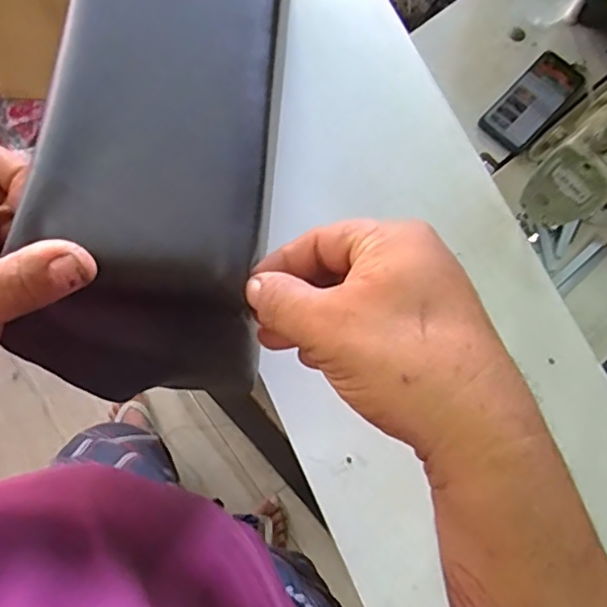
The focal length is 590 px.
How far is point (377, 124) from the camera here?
79.2 cm

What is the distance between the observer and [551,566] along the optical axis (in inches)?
8.45

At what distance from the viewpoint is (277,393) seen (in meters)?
0.709

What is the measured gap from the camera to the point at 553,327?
2.466 ft

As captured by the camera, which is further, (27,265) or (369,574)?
(369,574)

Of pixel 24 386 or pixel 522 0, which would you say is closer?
pixel 522 0

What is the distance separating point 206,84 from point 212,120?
21mm

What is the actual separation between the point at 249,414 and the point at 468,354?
21.17 inches

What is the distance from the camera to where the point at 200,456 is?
4.754 feet

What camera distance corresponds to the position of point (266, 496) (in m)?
1.427

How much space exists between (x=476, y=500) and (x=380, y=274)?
93 millimetres

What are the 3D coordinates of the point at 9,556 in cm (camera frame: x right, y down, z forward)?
(-14.7, 12.6, 29.2)

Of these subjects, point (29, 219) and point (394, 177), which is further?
point (394, 177)

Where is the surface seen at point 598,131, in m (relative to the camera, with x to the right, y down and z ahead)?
(0.298, -0.174, 0.594)

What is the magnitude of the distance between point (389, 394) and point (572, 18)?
0.885 m

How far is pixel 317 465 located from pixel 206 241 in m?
0.476

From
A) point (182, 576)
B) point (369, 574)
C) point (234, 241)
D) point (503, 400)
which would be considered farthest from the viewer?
point (369, 574)

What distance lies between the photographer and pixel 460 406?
216mm

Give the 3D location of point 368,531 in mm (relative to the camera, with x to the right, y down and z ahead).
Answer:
(76, 268, 691)

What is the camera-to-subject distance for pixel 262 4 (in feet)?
1.045

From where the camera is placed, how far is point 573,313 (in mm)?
774

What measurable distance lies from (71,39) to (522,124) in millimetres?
704

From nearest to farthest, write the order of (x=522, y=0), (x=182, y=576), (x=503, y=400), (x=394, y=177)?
(x=503, y=400), (x=182, y=576), (x=394, y=177), (x=522, y=0)
